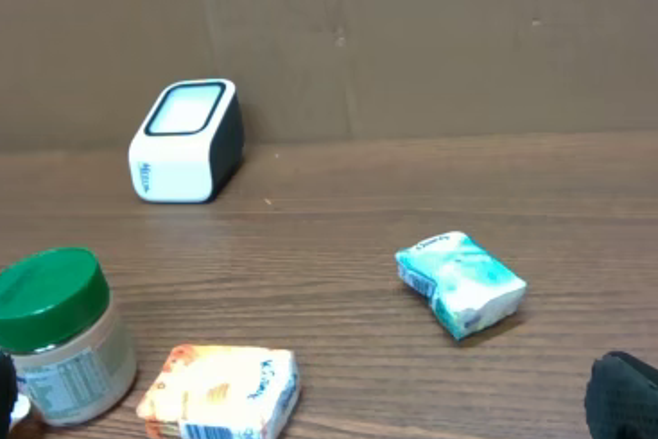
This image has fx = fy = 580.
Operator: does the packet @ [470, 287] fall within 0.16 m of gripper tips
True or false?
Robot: False
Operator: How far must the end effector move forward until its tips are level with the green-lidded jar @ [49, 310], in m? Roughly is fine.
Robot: Around 0.17 m
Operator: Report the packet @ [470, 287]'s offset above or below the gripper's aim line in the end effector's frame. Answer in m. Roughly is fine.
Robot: Down: 0.14 m
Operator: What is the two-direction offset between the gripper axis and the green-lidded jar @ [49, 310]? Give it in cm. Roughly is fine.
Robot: Left: 14 cm; down: 12 cm
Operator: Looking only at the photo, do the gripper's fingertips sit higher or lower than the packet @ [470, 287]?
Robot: Lower
